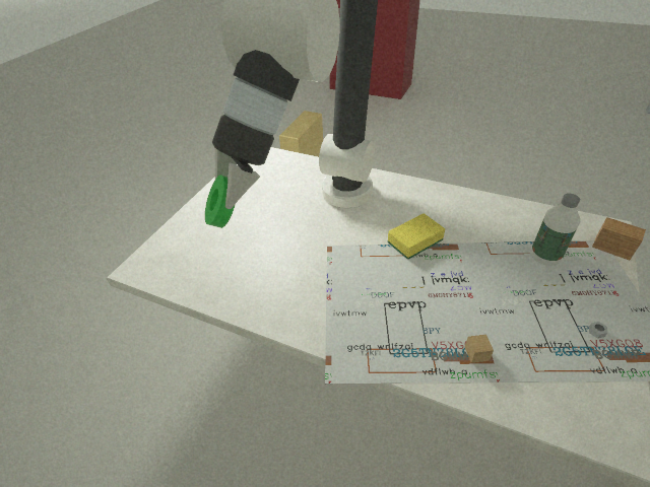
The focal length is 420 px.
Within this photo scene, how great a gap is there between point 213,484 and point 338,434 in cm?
40.2

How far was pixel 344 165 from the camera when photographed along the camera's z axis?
1.008m

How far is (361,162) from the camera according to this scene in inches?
38.91

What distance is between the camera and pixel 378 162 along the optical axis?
97.57 inches

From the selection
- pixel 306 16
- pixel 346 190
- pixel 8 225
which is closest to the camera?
pixel 306 16

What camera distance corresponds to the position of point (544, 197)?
2.181 metres

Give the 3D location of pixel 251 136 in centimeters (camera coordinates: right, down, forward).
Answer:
(-9.1, -13.2, 52.1)

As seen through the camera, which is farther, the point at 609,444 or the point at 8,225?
the point at 8,225

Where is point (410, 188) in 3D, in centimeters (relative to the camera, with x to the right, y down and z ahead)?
(23.0, -14.8, 113.1)

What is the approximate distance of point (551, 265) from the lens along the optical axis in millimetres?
907

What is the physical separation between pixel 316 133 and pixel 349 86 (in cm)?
117.7

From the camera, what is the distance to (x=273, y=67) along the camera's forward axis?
0.495 m

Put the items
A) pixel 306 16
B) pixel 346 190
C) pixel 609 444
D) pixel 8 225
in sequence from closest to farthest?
1. pixel 306 16
2. pixel 609 444
3. pixel 346 190
4. pixel 8 225

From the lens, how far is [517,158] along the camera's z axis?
96.43 inches

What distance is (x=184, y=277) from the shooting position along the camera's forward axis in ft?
3.045

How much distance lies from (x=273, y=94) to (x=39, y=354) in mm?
1628

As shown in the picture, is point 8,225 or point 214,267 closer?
point 214,267

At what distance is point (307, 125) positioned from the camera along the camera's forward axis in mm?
1997

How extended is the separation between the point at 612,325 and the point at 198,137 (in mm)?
2567

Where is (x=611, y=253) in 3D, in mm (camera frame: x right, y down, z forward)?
(628, 21, 924)

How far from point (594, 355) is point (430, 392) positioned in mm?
308

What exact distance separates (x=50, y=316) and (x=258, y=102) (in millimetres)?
1698
